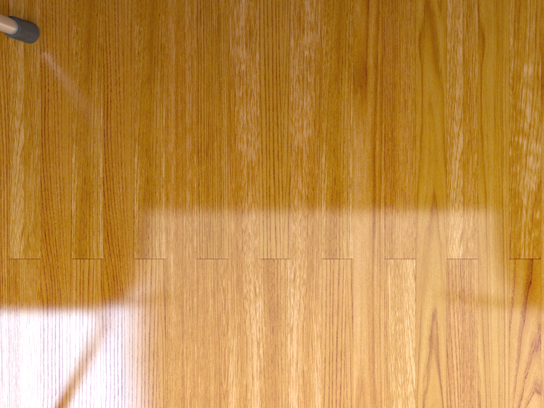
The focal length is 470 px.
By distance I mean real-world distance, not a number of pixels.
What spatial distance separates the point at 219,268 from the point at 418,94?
22cm

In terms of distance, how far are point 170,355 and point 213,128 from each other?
0.19 meters

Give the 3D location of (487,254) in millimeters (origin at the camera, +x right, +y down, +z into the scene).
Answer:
(180, 42, 393)

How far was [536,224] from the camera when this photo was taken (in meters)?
0.39

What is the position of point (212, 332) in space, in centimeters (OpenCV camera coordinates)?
(-5, 11, 39)

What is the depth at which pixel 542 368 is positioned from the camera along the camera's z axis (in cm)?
39

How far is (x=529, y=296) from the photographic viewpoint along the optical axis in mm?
392

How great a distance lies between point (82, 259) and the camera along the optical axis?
0.39 meters

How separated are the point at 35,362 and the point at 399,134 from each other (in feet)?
1.17

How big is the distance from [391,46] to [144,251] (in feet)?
0.88

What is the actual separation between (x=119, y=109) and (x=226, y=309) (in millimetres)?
190

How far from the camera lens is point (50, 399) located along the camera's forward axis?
39cm

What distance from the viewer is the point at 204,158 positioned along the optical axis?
1.29 ft

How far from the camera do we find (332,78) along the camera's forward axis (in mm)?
392

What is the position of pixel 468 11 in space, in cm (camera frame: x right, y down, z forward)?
(16, -16, 39)

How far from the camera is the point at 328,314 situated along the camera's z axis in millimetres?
393

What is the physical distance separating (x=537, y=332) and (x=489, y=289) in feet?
0.18

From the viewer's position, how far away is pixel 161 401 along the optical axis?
0.39 meters
